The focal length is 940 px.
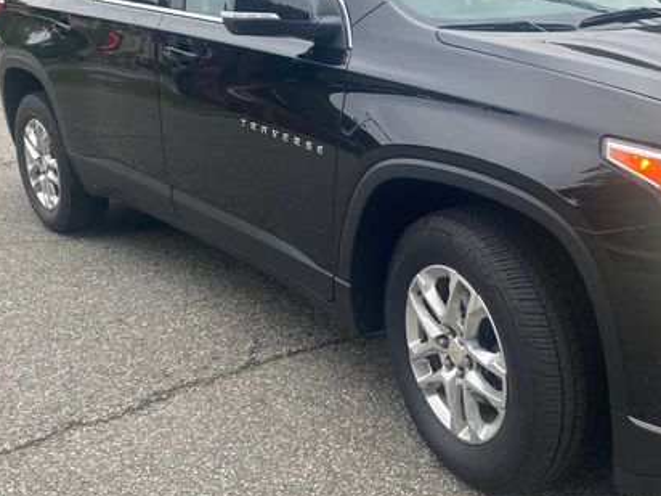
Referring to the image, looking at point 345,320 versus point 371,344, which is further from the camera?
point 371,344

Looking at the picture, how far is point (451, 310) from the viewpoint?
105 inches

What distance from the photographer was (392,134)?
270 cm

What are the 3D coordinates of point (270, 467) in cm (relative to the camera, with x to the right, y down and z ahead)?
(-18, 67, 289)

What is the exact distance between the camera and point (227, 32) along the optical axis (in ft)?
11.4

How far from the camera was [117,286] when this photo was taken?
4478 mm

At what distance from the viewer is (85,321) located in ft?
13.3

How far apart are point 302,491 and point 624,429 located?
981 mm

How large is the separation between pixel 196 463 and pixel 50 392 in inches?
30.5

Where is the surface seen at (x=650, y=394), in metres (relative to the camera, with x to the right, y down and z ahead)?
(0.76, 0.35, 2.19)

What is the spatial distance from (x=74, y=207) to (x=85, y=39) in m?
1.01

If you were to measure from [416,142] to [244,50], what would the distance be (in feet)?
3.26

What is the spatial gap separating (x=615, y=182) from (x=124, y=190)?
110 inches

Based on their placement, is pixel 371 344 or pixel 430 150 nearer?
pixel 430 150

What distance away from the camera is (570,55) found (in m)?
2.50

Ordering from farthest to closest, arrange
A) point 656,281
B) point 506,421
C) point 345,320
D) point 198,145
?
point 198,145 > point 345,320 > point 506,421 > point 656,281

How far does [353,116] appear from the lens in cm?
286

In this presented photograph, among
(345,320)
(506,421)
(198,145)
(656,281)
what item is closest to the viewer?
(656,281)

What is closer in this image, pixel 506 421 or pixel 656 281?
pixel 656 281

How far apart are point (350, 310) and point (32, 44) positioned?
2.82 metres

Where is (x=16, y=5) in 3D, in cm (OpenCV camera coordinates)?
(-173, -133, 520)

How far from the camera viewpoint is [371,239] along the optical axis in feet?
9.75

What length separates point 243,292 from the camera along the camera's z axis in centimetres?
436
